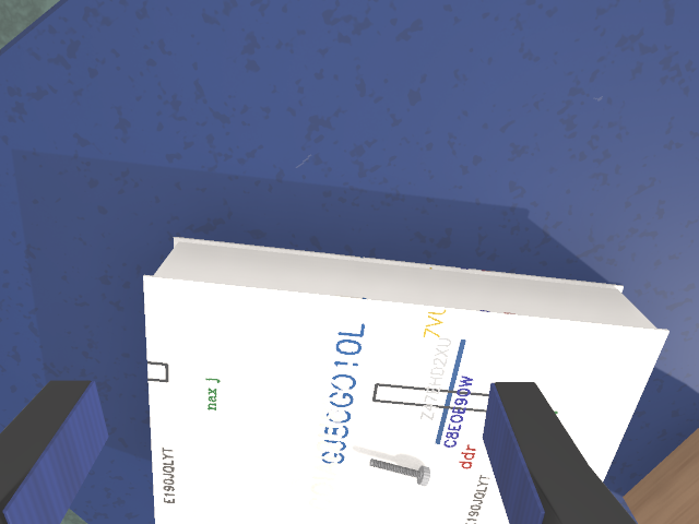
### What's the distance from my viewpoint to the bolt located at x=418, y=474 (cm)?
About 20.7 centimetres.

### Please identify which of the surface at x=377, y=474 and the surface at x=293, y=27 is nearest the camera.
The surface at x=293, y=27.

### Quick sanity check: the book located at x=367, y=381 more than 30 centimetres out from the camera?
No.

### distance from camera to the surface at x=9, y=296 (cm)?
About 21.7 centimetres.

### how far away is the surface at x=346, y=472 from the camera in this shot
Give it in cm.
About 21.2 centimetres.

### So how far away from us is the surface at x=695, y=6 in this picture (cm)?
About 17.3 centimetres.

